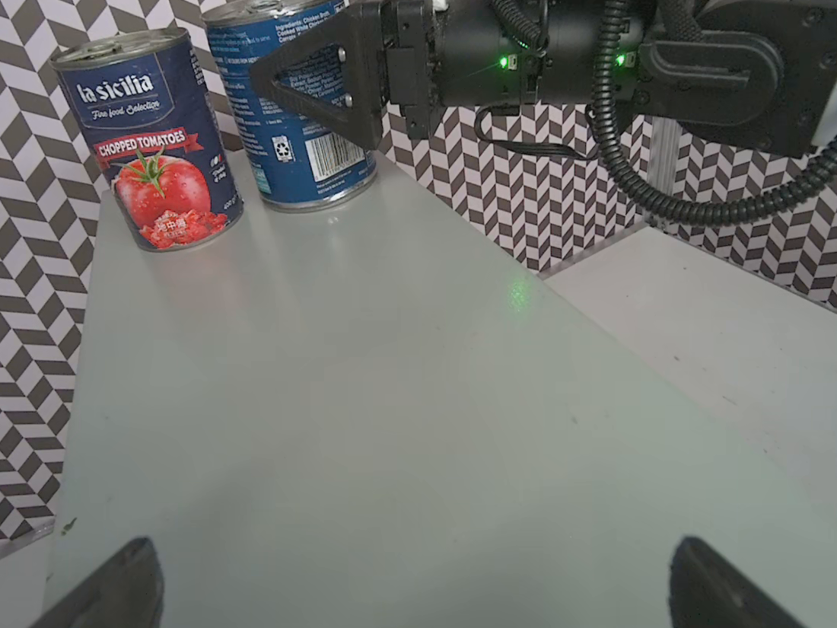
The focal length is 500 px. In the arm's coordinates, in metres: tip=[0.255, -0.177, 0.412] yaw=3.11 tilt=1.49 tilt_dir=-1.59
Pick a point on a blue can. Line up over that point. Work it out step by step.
Blue can: at (305, 169)
Where the gripper would land: below the picture
Error right in the picture ≈ -0.061 m
Error up in the picture ≈ 0.248 m
Picture right, in the arm's axes = (cos(yaw), sin(yaw)) = (cos(3.11), sin(3.11)) = (-1.000, 0.032)
Picture up, in the arm's axes = (-sin(yaw), cos(yaw)) = (-0.032, -1.000)
Move = error right · picture right + error up · picture up = -0.061 · (-1.000, 0.032) + 0.248 · (-0.032, -1.000) = (0.053, -0.250) m
New position = tip + move = (0.255, -0.177) + (0.053, -0.250) = (0.308, -0.427) m
Length of the move = √(0.053² + (-0.250)²) = 0.256 m
Lined up already (within 0.02 m)? 0.256 ≥ 0.02, so no
